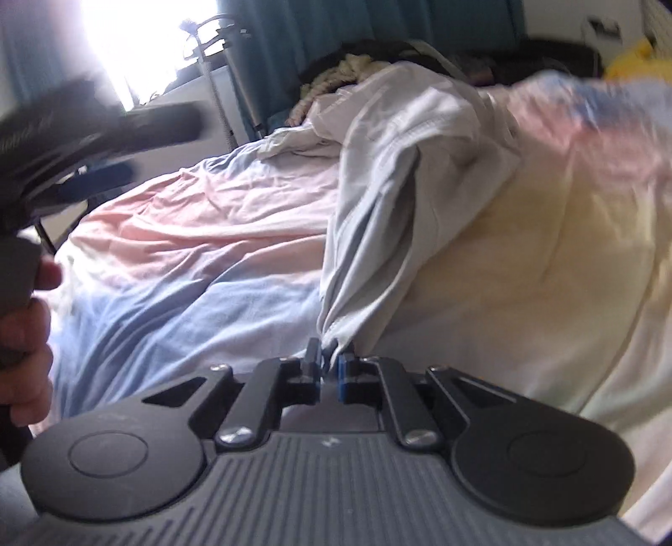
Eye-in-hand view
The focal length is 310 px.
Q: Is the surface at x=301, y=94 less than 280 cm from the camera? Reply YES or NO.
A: YES
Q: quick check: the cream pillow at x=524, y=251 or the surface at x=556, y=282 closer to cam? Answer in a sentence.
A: Between the cream pillow at x=524, y=251 and the surface at x=556, y=282, the one that comes first in depth is the surface at x=556, y=282.
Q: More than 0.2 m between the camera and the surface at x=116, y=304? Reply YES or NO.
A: YES
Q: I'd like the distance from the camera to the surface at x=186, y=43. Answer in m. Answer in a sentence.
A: Measured from the camera, the surface at x=186, y=43 is 1.001 m away.
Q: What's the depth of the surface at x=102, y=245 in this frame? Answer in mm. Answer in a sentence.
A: From where the picture was taken, the surface at x=102, y=245 is about 417 mm away.
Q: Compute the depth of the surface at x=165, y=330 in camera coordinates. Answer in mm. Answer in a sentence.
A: The z-distance from the camera to the surface at x=165, y=330 is 241 mm.
